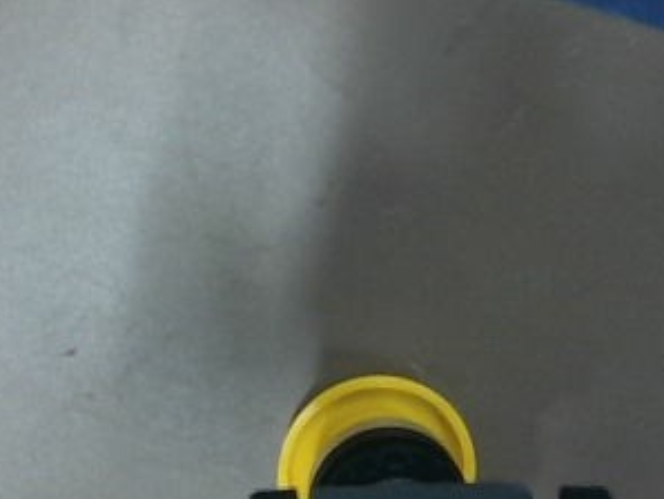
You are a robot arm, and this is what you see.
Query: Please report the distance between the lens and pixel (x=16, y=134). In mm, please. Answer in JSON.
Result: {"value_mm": 196}
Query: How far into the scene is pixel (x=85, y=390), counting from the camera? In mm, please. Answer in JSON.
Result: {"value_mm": 207}
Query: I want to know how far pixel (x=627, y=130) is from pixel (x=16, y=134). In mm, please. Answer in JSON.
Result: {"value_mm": 118}
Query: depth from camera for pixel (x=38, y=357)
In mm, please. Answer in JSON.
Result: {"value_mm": 205}
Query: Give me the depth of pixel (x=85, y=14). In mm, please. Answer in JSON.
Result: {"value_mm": 192}
